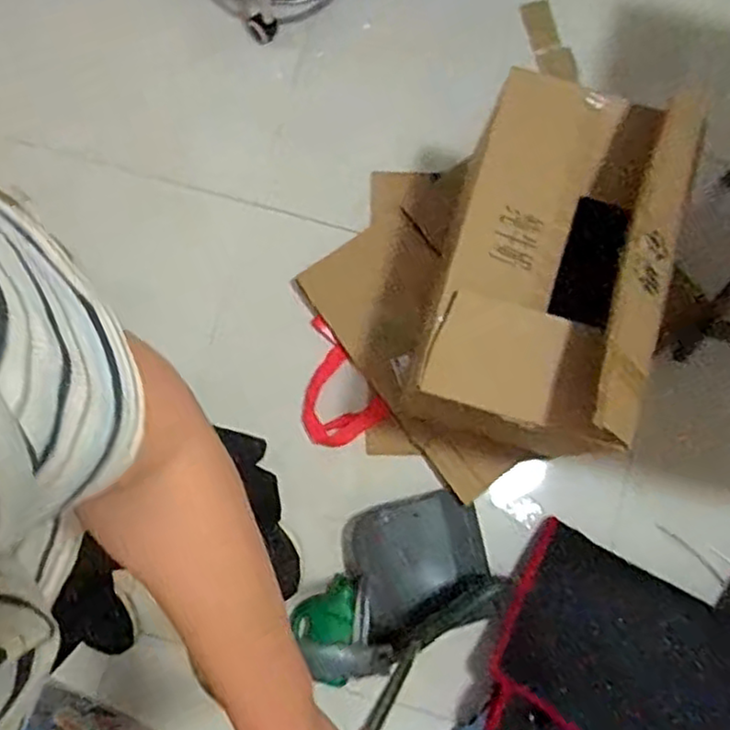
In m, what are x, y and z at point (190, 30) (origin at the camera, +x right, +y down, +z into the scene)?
(-0.350, -0.672, 1.403)

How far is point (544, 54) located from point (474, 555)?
94.7 centimetres

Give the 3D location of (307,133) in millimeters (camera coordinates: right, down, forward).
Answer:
(-109, -440, 1328)

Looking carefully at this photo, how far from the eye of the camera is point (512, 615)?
1179 millimetres

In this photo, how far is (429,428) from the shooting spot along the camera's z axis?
1.221 meters

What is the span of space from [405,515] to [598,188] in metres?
0.616

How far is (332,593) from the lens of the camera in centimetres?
117.5

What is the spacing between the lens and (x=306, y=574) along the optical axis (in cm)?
118.1

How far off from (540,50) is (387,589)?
104.4 centimetres

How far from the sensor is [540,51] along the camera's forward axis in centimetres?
134.3

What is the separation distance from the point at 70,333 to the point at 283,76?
1.263 m

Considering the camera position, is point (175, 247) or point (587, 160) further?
point (175, 247)

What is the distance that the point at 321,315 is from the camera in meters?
1.262

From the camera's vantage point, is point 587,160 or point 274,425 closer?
point 587,160

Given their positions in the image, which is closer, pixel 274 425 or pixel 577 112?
pixel 577 112

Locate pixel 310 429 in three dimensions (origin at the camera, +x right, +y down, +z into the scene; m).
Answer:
(-0.096, 0.113, 1.221)

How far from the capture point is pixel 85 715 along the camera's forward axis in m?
1.092

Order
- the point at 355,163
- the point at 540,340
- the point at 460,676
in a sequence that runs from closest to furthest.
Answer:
1. the point at 540,340
2. the point at 460,676
3. the point at 355,163

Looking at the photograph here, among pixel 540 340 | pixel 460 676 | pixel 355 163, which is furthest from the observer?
pixel 355 163

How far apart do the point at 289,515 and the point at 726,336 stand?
2.631ft

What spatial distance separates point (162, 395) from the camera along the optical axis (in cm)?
31.9

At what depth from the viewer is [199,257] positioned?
1269mm

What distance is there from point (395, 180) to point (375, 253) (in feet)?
0.485
